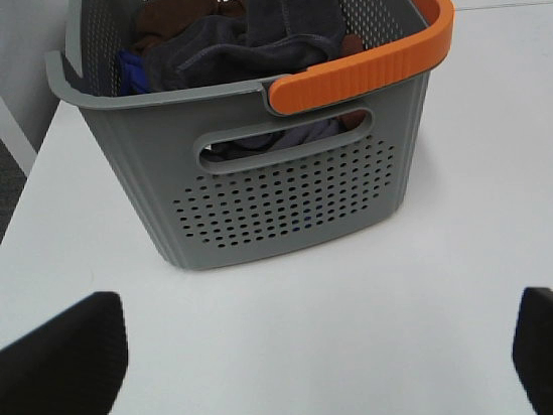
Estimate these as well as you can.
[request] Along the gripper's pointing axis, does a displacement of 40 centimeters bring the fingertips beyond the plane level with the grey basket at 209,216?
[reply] Yep.
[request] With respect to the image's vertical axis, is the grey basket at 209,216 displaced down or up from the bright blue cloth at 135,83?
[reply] Down.
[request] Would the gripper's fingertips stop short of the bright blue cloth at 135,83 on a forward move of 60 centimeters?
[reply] Nope.
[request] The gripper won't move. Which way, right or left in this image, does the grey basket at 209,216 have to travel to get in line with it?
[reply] Right.
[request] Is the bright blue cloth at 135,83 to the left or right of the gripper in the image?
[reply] Left.
